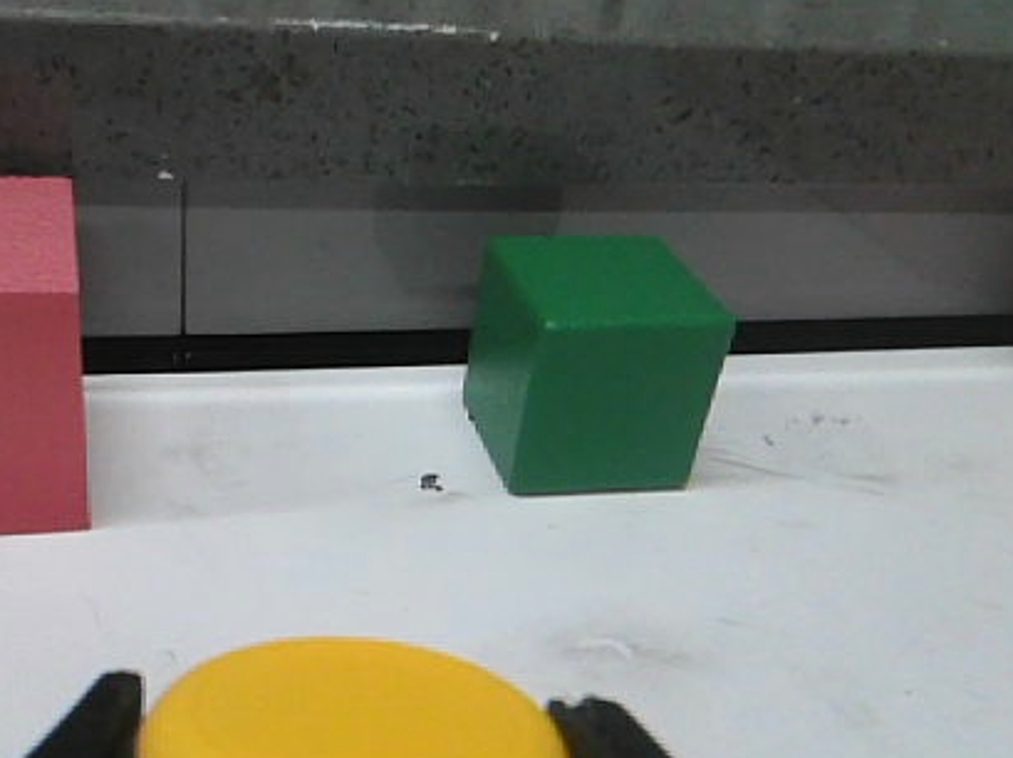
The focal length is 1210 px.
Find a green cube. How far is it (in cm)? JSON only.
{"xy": [603, 340], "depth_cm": 28.3}
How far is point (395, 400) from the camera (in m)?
0.338
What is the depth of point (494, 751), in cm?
10.2
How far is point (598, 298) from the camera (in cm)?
29.1
